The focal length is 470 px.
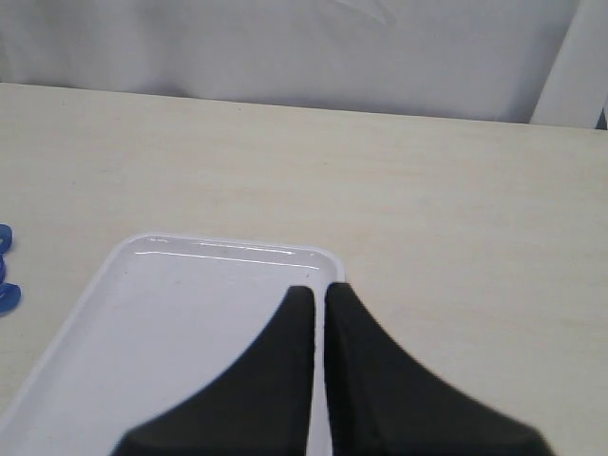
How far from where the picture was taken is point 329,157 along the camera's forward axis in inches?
22.21

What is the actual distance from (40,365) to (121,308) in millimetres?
69

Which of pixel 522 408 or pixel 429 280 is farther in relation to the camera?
pixel 429 280

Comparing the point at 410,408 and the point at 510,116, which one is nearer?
the point at 410,408

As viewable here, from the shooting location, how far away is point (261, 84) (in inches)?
26.33

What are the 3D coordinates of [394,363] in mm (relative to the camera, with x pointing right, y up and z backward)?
(15, -25, -78)

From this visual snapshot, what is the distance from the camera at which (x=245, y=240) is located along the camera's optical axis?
42.6 centimetres

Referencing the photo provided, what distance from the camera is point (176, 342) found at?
349 millimetres

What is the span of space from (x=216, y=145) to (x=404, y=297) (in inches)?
12.07

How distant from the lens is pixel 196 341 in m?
0.35

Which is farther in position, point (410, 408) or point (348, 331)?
point (348, 331)

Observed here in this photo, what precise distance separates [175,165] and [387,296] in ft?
0.94

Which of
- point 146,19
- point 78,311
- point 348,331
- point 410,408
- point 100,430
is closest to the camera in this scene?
point 410,408

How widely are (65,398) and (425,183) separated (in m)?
0.40

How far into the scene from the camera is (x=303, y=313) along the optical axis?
0.320ft

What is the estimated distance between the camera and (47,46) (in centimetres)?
66.7

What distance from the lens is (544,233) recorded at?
0.47 m

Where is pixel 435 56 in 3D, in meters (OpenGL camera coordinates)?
(0.174, 0.202, -0.620)

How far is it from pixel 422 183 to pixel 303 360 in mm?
472

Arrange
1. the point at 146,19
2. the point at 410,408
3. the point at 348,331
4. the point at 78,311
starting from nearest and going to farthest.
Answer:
the point at 410,408 < the point at 348,331 < the point at 78,311 < the point at 146,19

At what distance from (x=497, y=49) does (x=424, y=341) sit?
42.7 centimetres

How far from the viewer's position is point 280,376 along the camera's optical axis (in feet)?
0.24

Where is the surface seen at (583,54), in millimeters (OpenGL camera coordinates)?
(353, 195, -594)
